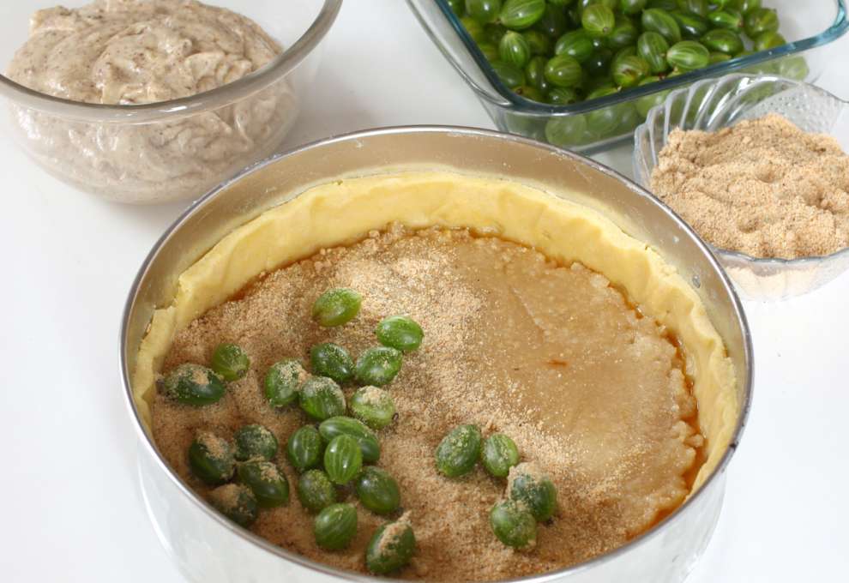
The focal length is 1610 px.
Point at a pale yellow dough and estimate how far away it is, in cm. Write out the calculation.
Pixel: (454, 211)
Edges: (222, 241), (702, 305)
Size in the image = √((702 - 222)² + (305 - 241)²) = 484 px
Real size ≈ 20.5 cm
Distance from the camera = focal length · real size / size in the image = 1610 · 20.5 / 484 = 68.2 cm
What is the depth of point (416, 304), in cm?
67.5
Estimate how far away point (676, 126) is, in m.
0.76
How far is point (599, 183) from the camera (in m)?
0.67
